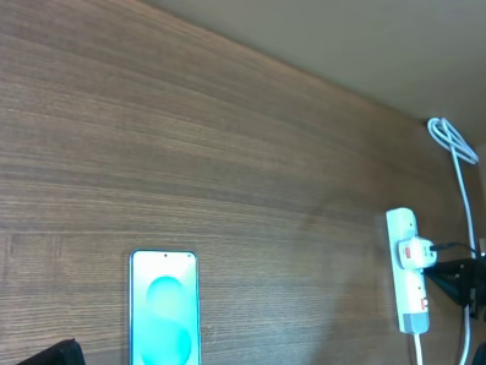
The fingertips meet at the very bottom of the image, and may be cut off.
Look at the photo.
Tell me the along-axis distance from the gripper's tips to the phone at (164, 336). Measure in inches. Estimated 8.8 inches.
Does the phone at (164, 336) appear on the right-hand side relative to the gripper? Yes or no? No
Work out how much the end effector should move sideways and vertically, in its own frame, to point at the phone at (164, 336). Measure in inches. The gripper should go 4.5 inches to the left and 7.7 inches down.
